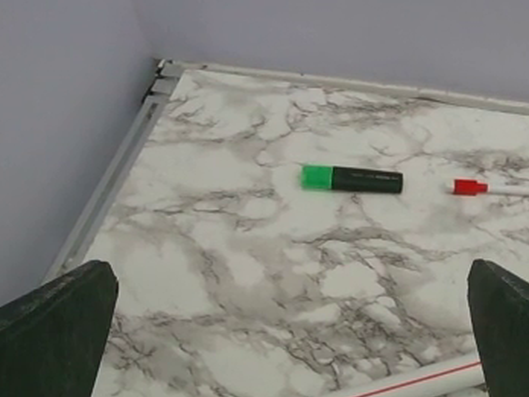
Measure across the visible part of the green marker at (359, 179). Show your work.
True size ≈ 10.3 cm
Opposite edges: (301, 176), (401, 182)
Size in the image = √((401 − 301)² + (182 − 176)²) = 100 px
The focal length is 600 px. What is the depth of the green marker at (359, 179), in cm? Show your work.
Depth = focal length × true size / size in the image = 600 × 10.3 / 100 = 61.8 cm
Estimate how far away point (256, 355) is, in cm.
52.0
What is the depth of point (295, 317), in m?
0.540
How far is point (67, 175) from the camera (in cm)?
63.5
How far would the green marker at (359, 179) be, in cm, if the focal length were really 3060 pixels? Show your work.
Depth = focal length × true size / size in the image = 3060 × 10.3 / 100 = 315.2 cm
